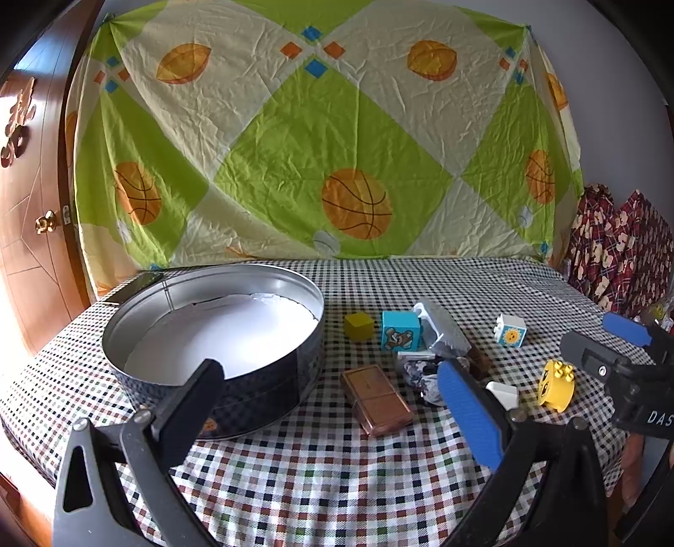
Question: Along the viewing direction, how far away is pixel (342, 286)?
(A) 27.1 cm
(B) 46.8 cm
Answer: (B) 46.8 cm

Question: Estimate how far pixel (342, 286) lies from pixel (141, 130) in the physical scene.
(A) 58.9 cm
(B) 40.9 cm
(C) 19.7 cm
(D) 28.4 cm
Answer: (A) 58.9 cm

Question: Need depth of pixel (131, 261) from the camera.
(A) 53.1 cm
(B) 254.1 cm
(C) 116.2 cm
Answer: (A) 53.1 cm

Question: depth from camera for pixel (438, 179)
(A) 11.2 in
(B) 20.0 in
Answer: (B) 20.0 in

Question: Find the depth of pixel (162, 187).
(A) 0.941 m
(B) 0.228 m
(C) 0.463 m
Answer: (C) 0.463 m

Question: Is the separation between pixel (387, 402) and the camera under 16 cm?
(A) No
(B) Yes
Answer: (A) No

